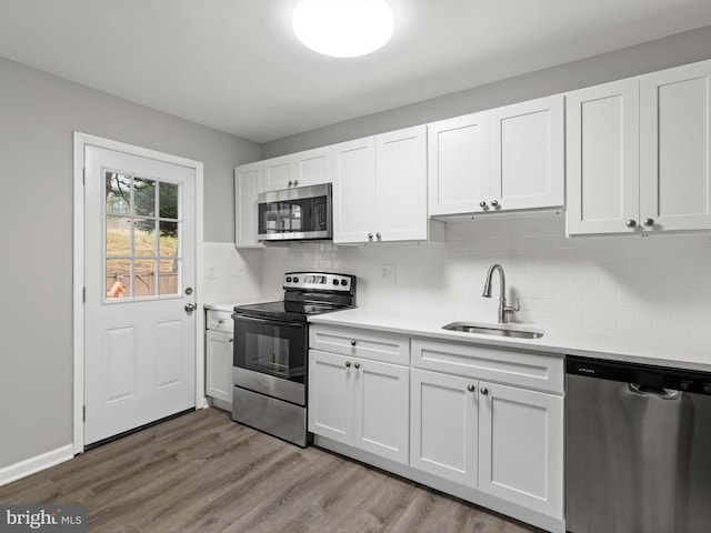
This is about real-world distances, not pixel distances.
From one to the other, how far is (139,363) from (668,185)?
341cm

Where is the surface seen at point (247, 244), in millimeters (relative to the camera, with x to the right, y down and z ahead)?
(-992, -198, 3547)

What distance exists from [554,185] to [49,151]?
9.75 feet

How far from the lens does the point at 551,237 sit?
2330 mm

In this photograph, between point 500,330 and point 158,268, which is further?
point 158,268

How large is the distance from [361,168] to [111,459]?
2519mm

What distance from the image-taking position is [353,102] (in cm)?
289

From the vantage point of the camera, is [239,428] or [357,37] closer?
[357,37]

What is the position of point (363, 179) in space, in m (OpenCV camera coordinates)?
(0.06, -0.62, 2.73)

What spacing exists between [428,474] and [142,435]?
6.71 ft

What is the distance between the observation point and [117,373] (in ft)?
9.00

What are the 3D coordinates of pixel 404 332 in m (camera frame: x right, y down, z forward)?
(0.28, 0.37, 2.18)

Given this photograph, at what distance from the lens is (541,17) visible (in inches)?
73.8

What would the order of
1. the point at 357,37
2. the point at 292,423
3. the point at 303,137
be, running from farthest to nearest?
1. the point at 303,137
2. the point at 292,423
3. the point at 357,37

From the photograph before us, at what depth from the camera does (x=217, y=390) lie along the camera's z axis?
3266 millimetres

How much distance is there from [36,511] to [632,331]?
3.24 metres

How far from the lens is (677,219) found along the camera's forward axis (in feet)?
5.72

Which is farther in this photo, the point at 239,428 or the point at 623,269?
the point at 239,428

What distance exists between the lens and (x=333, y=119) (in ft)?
10.6

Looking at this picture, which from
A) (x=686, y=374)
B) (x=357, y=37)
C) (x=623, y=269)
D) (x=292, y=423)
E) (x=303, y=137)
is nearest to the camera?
(x=686, y=374)

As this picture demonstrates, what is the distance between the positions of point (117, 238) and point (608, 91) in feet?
10.2

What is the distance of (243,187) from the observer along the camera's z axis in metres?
3.55

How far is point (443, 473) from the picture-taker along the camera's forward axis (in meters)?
2.07
